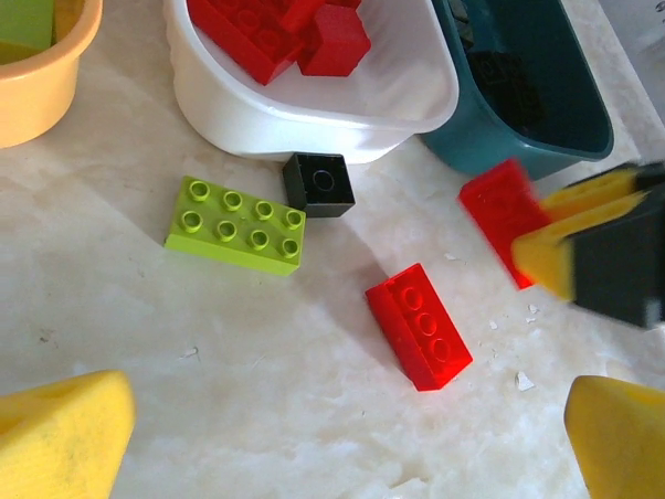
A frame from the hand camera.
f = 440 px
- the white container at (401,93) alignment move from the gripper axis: right by 35 millimeters, up by 31 millimeters
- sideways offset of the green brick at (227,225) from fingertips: left by 58 millimeters
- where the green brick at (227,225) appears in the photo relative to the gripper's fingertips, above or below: above
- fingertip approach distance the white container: 237 millimeters
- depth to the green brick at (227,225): 205 millimeters
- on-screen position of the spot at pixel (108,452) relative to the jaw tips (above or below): below
